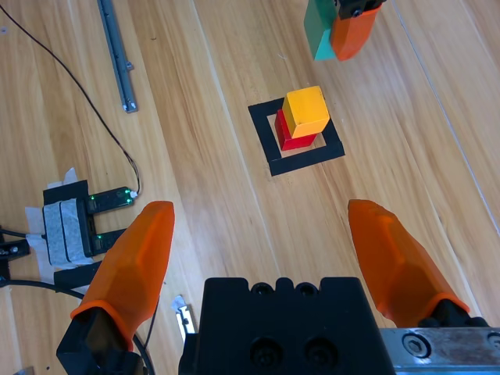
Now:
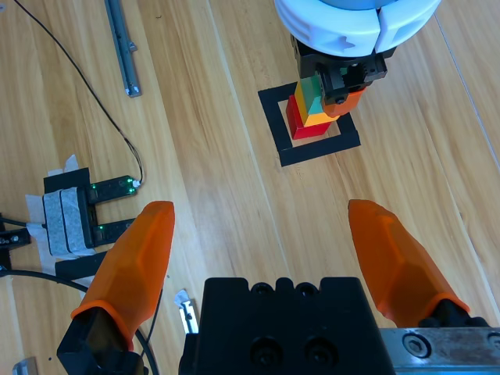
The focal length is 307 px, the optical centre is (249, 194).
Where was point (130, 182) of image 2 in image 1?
[128, 193]
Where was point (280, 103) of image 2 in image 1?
[269, 117]
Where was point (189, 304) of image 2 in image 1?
[185, 309]
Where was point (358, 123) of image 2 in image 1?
[342, 135]
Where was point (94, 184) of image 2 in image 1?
[92, 196]
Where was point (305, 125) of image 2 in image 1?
[292, 136]
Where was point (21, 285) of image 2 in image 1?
[20, 295]
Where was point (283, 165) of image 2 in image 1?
[273, 174]
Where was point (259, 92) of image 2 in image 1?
[249, 107]
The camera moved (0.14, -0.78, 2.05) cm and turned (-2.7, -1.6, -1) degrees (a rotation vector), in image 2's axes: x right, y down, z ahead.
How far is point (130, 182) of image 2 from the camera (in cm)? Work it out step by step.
Match in image 1: (128, 193)
Lens distortion: small
Without the rotation = (128, 193) rotated by (2.7, 1.6, 1) degrees = (138, 177)
Shift in x = 138 - 130 = 8 px, too small to triangulate
Estimated depth: about 35.7 cm
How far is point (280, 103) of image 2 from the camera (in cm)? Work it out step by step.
Match in image 1: (269, 117)
Lens distortion: small
Without the rotation = (269, 117) rotated by (2.7, 1.6, 1) degrees = (279, 102)
Shift in x = 279 - 280 = -1 px, too small to triangulate
Estimated depth: about 38.5 cm
